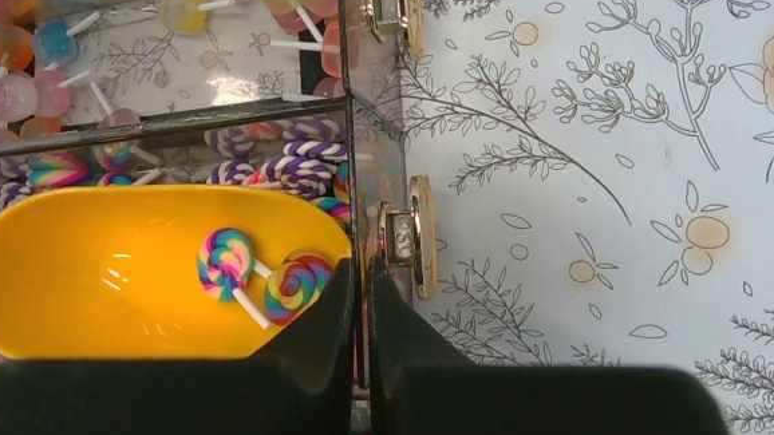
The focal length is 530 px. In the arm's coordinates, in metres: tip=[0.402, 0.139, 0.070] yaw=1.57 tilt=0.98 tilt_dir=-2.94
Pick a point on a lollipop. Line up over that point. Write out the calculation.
Lollipop: pixel (225, 261)
Spot straight below the gripper: (407, 261)
Error right in the picture ≈ -0.054 m
Error up in the picture ≈ 0.001 m
Picture right, in the arm's axes = (cos(yaw), sin(yaw)) = (cos(1.57), sin(1.57)) = (0.001, 1.000)
Picture up, in the arm's axes = (-sin(yaw), cos(yaw)) = (-1.000, 0.001)
Move = error right × picture right + error up × picture up = -0.054 × (0.001, 1.000) + 0.001 × (-1.000, 0.001) = (-0.001, -0.054) m
New position = tip + move = (0.402, 0.139) + (-0.001, -0.054) = (0.401, 0.085) m
Length of the move = √((-0.001)² + (-0.054)²) = 0.054 m
Lined up before moving (within 0.02 m)? 0.054 ≥ 0.02, so no
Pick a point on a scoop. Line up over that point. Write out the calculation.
Scoop: pixel (94, 281)
Spot straight below the gripper: (407, 261)
Error right in the picture ≈ -0.100 m
Error up in the picture ≈ -0.006 m
Picture right, in the arm's axes = (cos(yaw), sin(yaw)) = (cos(1.57), sin(1.57)) = (0.001, 1.000)
Picture up, in the arm's axes = (-sin(yaw), cos(yaw)) = (-1.000, 0.001)
Move = error right × picture right + error up × picture up = -0.100 × (0.001, 1.000) + (-0.006) × (-1.000, 0.001) = (0.006, -0.100) m
New position = tip + move = (0.402, 0.139) + (0.006, -0.100) = (0.408, 0.039) m
Length of the move = √(0.006² + (-0.100)²) = 0.100 m
Lined up before moving (within 0.02 m)? 0.100 ≥ 0.02, so no
